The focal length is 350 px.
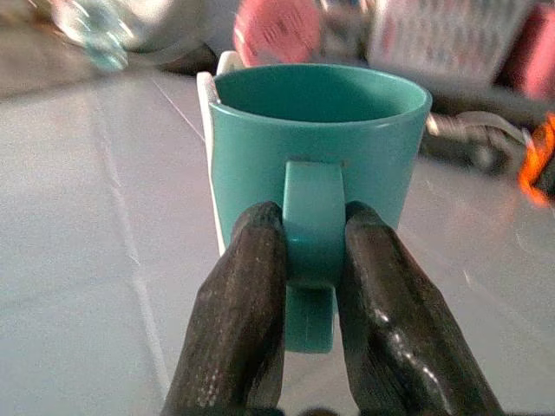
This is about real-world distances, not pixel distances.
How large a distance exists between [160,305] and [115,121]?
31.3 cm

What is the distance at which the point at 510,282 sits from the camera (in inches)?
10.38

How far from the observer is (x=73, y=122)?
1.329 feet

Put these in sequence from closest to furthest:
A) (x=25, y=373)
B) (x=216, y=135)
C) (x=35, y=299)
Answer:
1. (x=216, y=135)
2. (x=25, y=373)
3. (x=35, y=299)

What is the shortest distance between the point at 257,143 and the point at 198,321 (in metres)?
0.057

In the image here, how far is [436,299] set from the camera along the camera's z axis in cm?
6.4

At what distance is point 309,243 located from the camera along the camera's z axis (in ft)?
0.261

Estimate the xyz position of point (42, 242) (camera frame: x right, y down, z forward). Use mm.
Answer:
(-148, 25, 220)

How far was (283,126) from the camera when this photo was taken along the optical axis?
9.6 cm

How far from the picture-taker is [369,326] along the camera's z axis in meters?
0.062

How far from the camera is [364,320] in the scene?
0.209ft

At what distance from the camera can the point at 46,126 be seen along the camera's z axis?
15.19 inches

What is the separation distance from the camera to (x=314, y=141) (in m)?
0.096

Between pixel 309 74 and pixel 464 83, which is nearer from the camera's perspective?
pixel 309 74

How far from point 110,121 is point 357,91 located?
35.3cm

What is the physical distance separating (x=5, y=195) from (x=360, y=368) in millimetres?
288

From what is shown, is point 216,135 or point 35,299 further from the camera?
point 35,299

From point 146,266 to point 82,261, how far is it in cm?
3.8

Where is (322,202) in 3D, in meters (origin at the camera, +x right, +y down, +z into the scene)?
(0.011, 0.000, 0.086)

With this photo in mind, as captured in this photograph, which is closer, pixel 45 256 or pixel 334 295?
pixel 334 295

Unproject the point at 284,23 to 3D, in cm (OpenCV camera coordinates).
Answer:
(1.4, -30.5, 59.6)

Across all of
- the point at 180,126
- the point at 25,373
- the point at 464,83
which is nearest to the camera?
the point at 25,373
